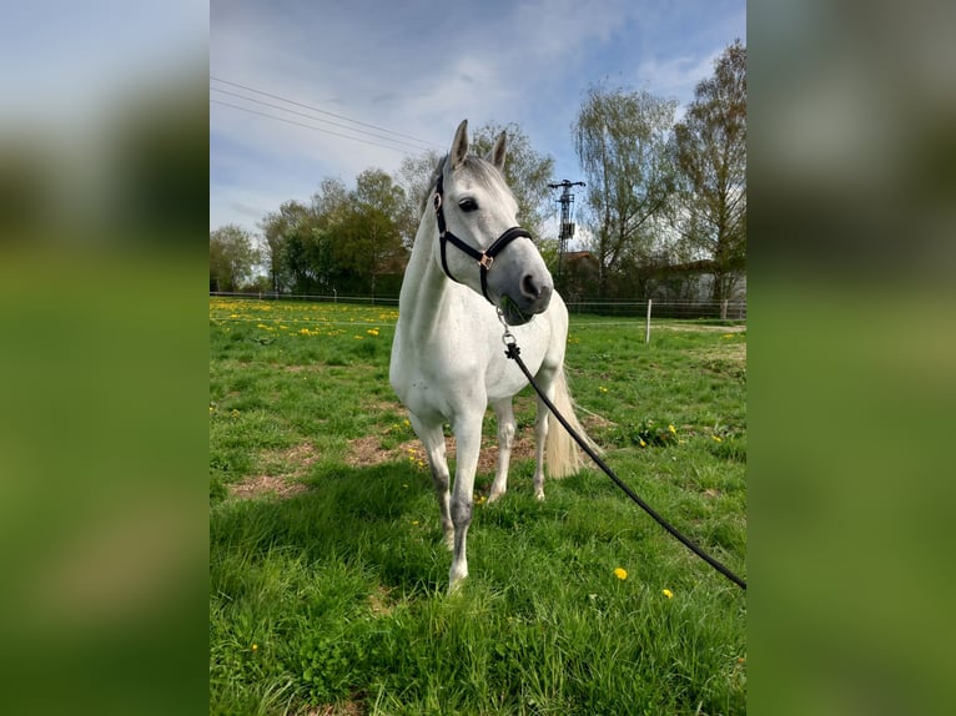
For this image, determine the depth of the horse seen at column 468, row 337. Use feet. Answer in a sentence.
Judging by eye, the horse seen at column 468, row 337 is 7.8ft from the camera.
